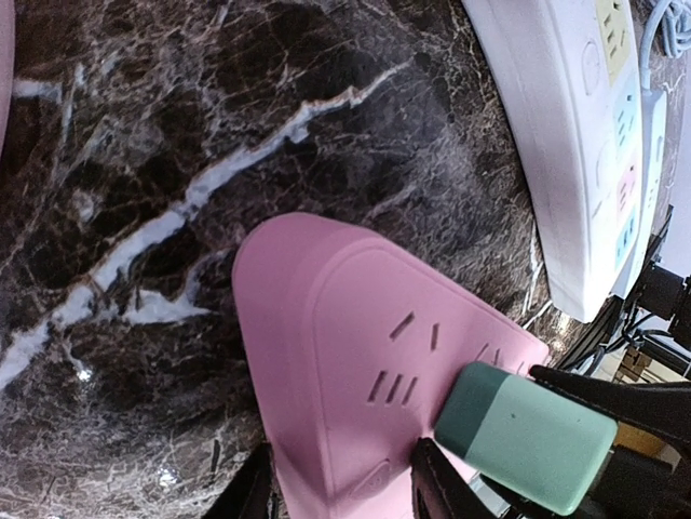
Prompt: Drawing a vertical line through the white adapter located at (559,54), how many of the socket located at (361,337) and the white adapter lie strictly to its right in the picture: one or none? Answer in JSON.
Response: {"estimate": "none"}

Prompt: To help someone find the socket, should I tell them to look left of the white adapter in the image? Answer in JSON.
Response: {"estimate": "yes"}

